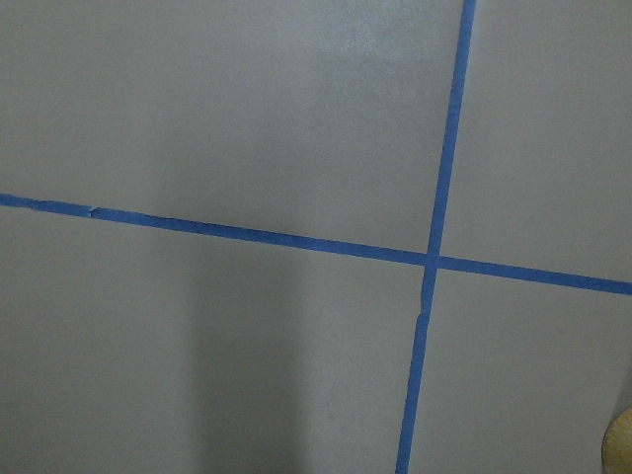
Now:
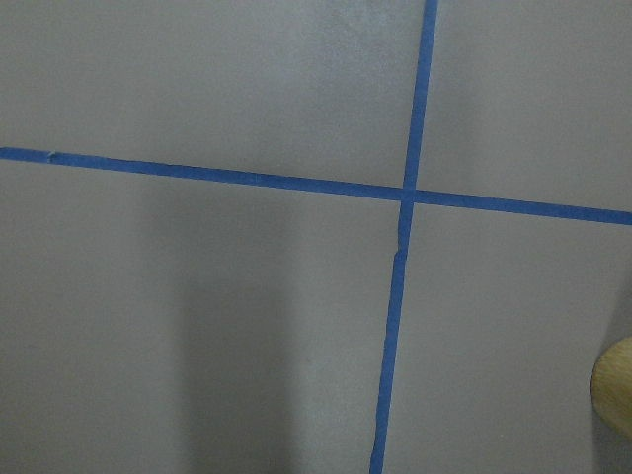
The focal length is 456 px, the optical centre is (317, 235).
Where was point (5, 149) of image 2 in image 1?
[47, 202]
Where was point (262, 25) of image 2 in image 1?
[297, 95]
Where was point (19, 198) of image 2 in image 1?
[58, 250]
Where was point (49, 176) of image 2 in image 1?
[89, 229]
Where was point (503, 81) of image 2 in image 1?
[524, 156]
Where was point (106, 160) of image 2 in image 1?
[144, 217]
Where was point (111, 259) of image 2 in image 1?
[144, 311]
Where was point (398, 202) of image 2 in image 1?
[422, 267]
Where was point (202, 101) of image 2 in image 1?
[238, 164]
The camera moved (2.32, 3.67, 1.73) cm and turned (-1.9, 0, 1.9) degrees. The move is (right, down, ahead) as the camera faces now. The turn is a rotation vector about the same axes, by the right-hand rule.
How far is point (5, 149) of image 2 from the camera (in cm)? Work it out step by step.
Same point in image 1: (47, 202)
Lens distortion: small
Corrected for the turn = (47, 202) rotated by (1.9, 0, -1.9) degrees = (45, 196)
Parallax in y = 196 - 149 = 47 px
Pixels from centre = 196 - 235 = -39 px
Depth = (focal length * move down - pixels from centre * move ahead) / parallax = (456 * 3.67 - (-39) * 1.73) / 47 = (1673.52 - (-67.47)) / 47 = 1740.99 / 47 = 37.0 cm
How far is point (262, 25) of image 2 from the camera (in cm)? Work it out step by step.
Same point in image 1: (297, 95)
Lens distortion: small
Corrected for the turn = (297, 95) rotated by (1.9, 0, -1.9) degrees = (292, 79)
Parallax in y = 79 - 25 = 54 px
Pixels from centre = 79 - 235 = -156 px
Depth = (focal length * move down - pixels from centre * move ahead) / parallax = (456 * 3.67 - (-156) * 1.73) / 54 = (1673.52 - (-269.88)) / 54 = 1943.4 / 54 = 36.0 cm
